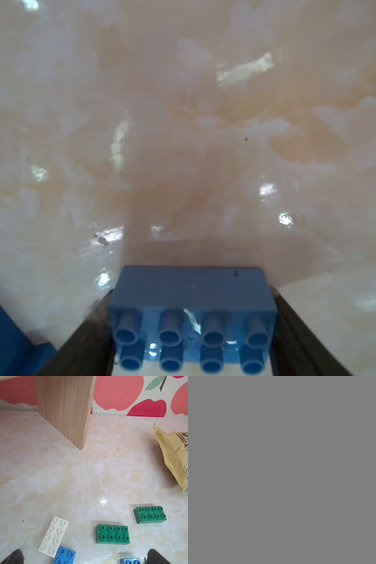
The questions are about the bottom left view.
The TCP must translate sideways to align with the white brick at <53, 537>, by 58 mm left.
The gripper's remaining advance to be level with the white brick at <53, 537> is 107 mm.
